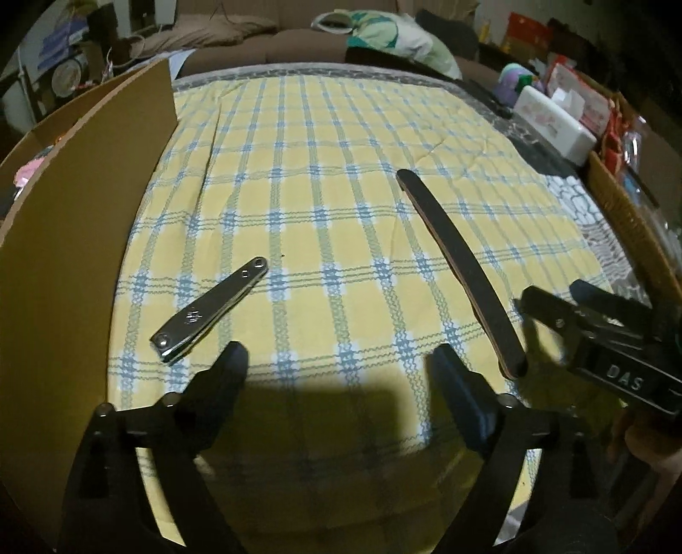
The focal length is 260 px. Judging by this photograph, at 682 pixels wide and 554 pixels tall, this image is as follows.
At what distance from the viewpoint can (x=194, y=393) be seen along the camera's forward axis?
69mm

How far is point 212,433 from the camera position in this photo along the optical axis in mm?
66

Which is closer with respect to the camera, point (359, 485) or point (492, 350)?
point (359, 485)

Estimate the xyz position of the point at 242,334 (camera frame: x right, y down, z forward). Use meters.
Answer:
(-0.046, 0.029, 0.118)

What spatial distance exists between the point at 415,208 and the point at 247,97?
27.0cm

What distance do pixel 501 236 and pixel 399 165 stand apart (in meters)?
0.103

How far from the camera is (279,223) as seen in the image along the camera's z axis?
0.157 m

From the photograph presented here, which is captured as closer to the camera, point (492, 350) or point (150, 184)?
point (492, 350)

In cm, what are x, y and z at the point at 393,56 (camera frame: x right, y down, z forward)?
(19.5, -78.1, 68.5)

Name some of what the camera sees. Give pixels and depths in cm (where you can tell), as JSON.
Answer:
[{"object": "long black nail file", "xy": [463, 271], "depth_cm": 14.9}, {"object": "wicker basket", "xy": [631, 222]}, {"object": "silver nail clipper", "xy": [209, 309], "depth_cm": 11.5}, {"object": "yellow checked cloth", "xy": [333, 205], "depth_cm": 17.0}, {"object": "brown cardboard box", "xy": [81, 239]}, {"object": "white tissue box", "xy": [554, 124]}]

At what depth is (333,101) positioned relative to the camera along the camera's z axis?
27.6 cm

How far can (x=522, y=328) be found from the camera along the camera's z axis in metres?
0.135

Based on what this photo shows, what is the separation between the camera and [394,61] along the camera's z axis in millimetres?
704

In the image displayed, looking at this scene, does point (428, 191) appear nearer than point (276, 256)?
No

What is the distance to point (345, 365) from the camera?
0.116 m

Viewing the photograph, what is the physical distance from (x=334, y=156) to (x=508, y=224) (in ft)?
0.520

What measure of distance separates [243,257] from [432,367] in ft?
0.384

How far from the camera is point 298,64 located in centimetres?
39.2
